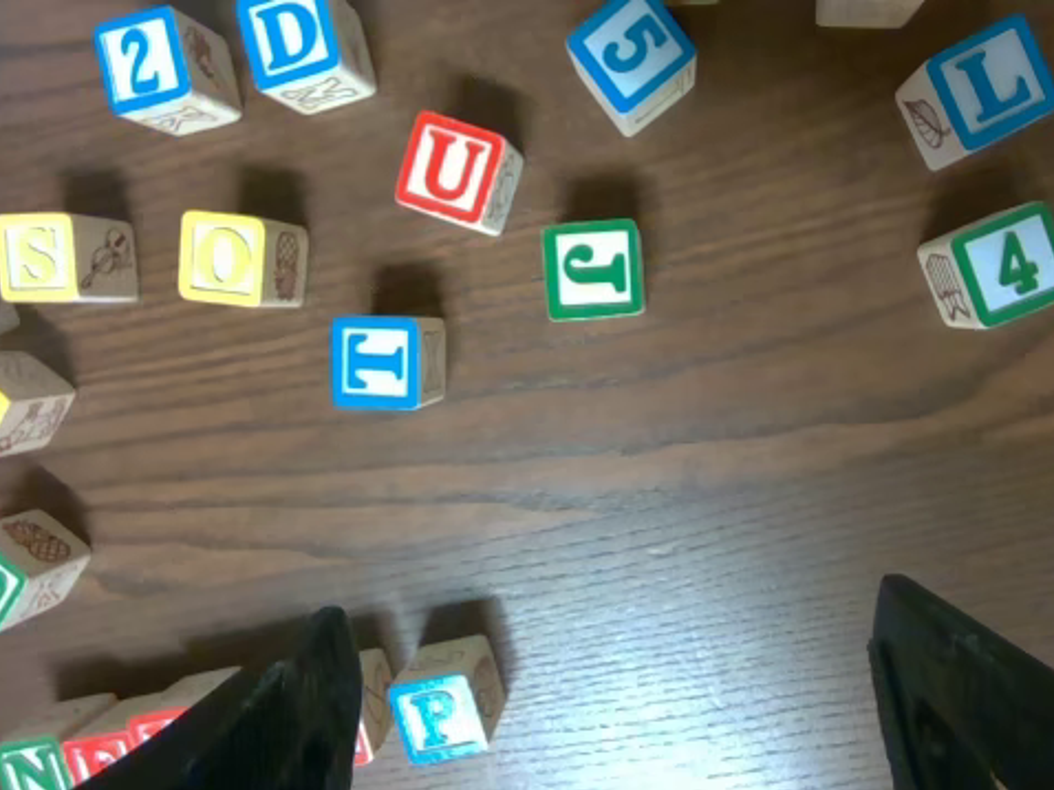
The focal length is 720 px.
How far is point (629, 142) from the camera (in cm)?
24.9
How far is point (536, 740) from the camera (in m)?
0.279
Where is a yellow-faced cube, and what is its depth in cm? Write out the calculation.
Position in the image: (241, 250)
Edges: (239, 306), (247, 218)
Size in pixels = sqrt((247 - 239)^2 + (306 - 218)^2) = 88 px
Real size: about 2.9 cm
Depth = focal length * real size / size in pixels = 720 * 2.9 / 88 = 23.7 cm
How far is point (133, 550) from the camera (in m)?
0.289
